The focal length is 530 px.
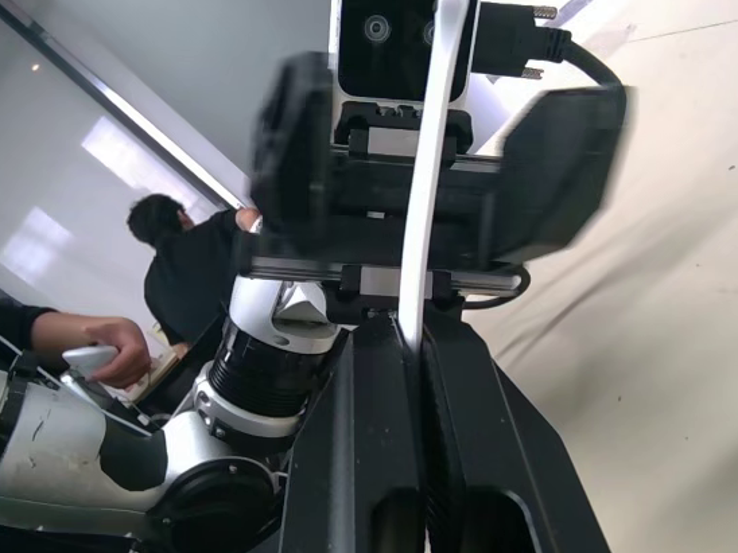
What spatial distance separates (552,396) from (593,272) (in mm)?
87

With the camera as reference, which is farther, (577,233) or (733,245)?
(733,245)

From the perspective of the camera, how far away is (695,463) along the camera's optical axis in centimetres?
19.0

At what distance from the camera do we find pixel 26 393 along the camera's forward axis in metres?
0.251

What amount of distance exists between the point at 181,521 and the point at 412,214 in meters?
0.263

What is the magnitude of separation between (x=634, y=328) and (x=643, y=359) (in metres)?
0.022

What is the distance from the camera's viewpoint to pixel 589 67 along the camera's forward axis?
0.180 m

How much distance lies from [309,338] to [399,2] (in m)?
0.171

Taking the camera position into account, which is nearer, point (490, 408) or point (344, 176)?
point (490, 408)

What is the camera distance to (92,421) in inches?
10.48

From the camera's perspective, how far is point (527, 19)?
0.549ft

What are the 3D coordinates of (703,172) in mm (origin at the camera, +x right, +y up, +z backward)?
(186, 58, -301)

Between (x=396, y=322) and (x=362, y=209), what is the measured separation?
0.063 meters

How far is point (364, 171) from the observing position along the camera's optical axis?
0.141 m

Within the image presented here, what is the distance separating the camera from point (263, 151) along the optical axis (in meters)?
0.121

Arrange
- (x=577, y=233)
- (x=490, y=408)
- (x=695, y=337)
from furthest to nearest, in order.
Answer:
(x=695, y=337) → (x=577, y=233) → (x=490, y=408)

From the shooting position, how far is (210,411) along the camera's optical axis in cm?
29.5

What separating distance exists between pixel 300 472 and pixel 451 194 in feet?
0.295

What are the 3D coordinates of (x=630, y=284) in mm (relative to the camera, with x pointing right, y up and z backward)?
(138, -4, -285)

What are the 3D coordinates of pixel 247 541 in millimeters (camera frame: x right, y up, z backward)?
(-71, -154, -304)

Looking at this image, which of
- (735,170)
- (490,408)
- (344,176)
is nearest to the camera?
(490,408)

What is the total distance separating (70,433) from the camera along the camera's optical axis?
0.256m

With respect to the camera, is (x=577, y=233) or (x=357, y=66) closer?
(x=577, y=233)
